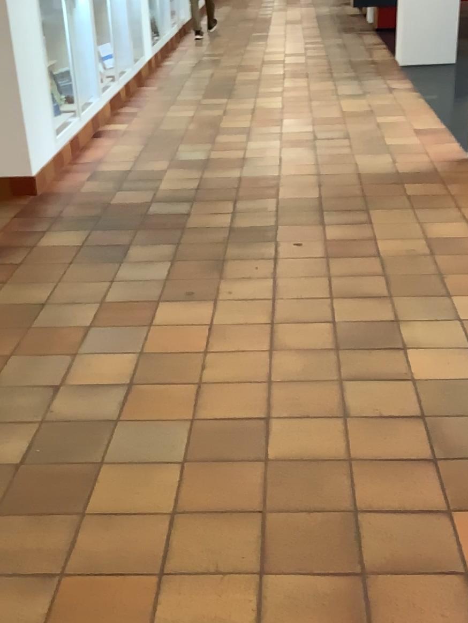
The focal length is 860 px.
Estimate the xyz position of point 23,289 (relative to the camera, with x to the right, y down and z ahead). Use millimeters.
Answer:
(-966, -102, 3966)

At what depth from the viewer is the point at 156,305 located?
3715 mm

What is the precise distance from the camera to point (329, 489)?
2449 millimetres

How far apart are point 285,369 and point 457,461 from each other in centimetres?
79

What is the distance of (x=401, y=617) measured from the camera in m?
1.97

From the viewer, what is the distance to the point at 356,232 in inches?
175

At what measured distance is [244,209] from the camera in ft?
15.9

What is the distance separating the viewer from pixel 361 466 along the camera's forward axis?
8.37 ft

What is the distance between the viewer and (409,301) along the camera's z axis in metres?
3.63

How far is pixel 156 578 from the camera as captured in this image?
2138 mm

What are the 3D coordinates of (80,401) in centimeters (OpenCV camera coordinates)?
(-53, 31, 298)

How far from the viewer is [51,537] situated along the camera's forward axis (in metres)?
2.30

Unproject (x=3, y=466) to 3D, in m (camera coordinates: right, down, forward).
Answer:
(-0.70, 0.47, 2.63)
